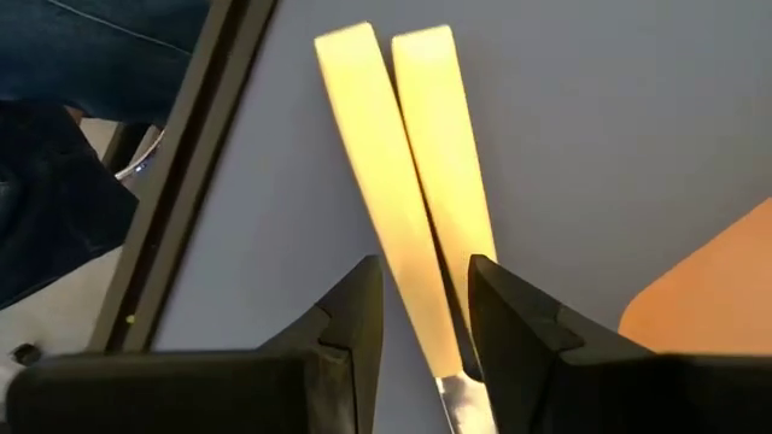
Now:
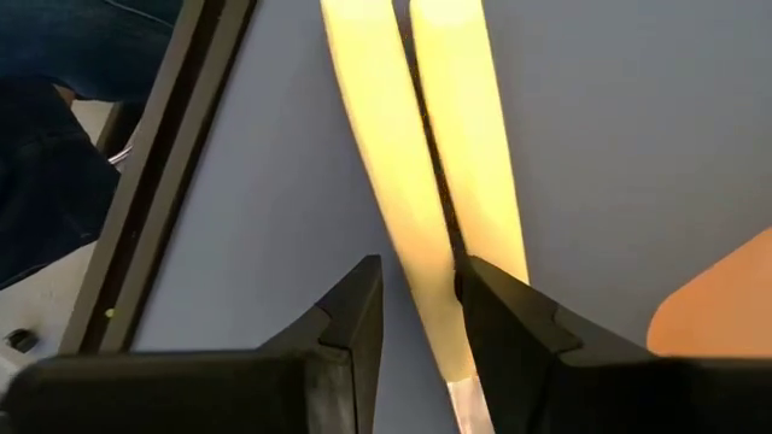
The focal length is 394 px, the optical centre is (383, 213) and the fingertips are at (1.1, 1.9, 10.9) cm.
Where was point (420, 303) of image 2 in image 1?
[409, 303]
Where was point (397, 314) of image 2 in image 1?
[391, 313]
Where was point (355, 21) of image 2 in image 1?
[345, 62]
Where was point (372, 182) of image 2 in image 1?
[366, 197]
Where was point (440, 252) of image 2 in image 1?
[427, 253]
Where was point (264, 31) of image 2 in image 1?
[269, 69]
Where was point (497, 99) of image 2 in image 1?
[469, 125]
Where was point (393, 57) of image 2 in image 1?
[382, 92]
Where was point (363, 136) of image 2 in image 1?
[358, 159]
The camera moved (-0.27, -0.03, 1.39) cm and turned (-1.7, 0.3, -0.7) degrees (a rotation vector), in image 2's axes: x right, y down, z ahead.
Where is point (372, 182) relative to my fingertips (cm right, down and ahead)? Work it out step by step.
Match in image 1: (366, 197)
Lens distortion: small
Without the rotation = (366, 197) rotated by (1.7, -0.3, 0.7) degrees = (364, 185)
Shift in x = 364 − 372 = -8 px, too small to triangulate
Depth ≈ 10.6 cm
Right of the camera = (x − centre x) × depth / focal length = (372 − 383) × 10.6 / 394 = -0.3 cm
Down from the camera = (y − centre y) × depth / focal length = (182 − 213) × 10.6 / 394 = -0.8 cm
From the fingertips = (right, down, depth) − fingertips = (-0.3, -0.8, 10.6) − (1.1, 1.9, 10.9) = (-1.4, -2.7, -0.3) cm
If I closed now, would that point be between the fingertips? no
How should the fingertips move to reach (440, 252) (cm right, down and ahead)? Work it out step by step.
Match in image 1: (427, 253)
Lens distortion: small
Without the rotation = (427, 253) rotated by (1.7, -0.3, 0.7) degrees = (424, 242)
Shift in x = 424 − 440 = -16 px
Pixels from centre = 424 − 383 = 41 px
Depth = (focal length × move right − pixels from centre × move ahead) / shift = (394 × (-0.27) − 41 × 1.39) / (-16) = (-106.38 − 56.99) / (-16) = -163.37 / (-16) = 10.2 cm
Right of the camera = (x − centre x) × depth / focal length = (440 − 383) × 10.2 / 394 = 1.5 cm
Down from the camera = (y − centre y) × depth / focal length = (252 − 213) × 10.2 / 394 = 1.0 cm
From the fingertips = (right, down, depth) − fingertips = (1.5, 1.0, 10.2) − (1.1, 1.9, 10.9) = (0.4, -0.9, -0.7) cm
If I closed now, would that point be between the fingertips? maybe
